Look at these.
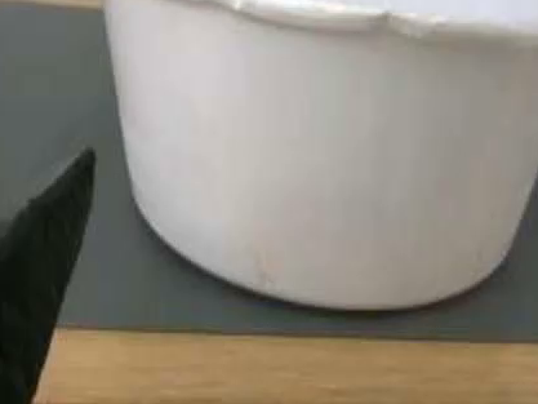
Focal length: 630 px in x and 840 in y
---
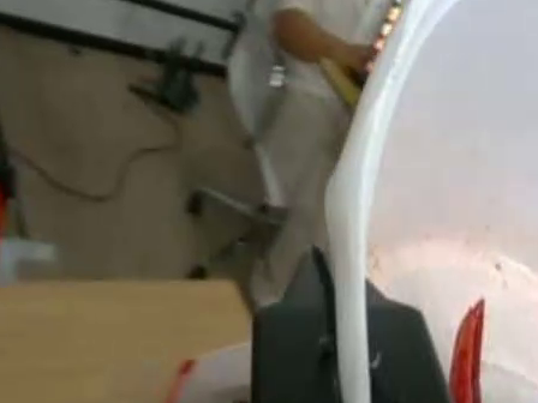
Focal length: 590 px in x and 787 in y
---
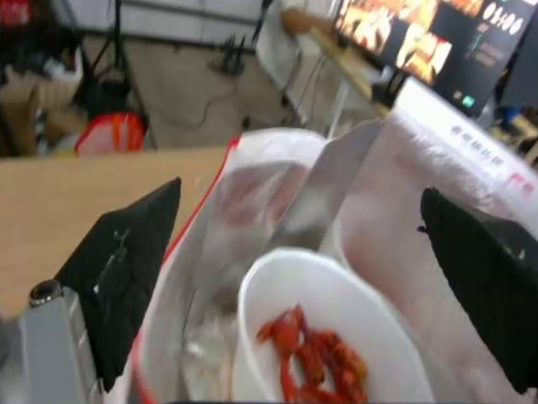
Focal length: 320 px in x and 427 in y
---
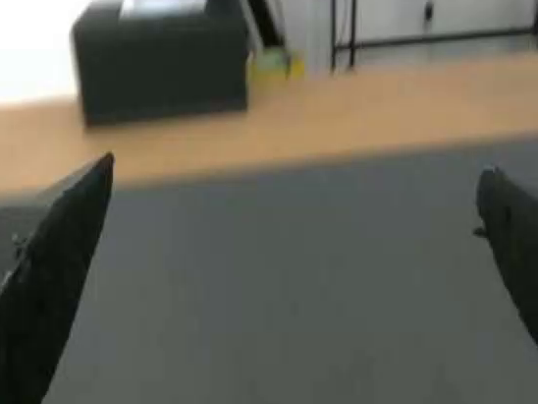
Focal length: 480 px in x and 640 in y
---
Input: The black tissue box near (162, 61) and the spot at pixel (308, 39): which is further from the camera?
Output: spot at pixel (308, 39)
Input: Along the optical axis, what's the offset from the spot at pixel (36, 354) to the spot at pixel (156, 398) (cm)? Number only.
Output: 17.8
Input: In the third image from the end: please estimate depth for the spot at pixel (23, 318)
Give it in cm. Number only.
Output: 63.4
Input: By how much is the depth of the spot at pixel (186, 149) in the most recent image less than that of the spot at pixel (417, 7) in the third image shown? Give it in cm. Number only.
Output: 62.4
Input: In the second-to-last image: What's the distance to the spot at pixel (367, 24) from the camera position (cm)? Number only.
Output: 120.3
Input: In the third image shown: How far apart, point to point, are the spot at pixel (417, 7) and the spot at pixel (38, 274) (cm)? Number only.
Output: 127.7
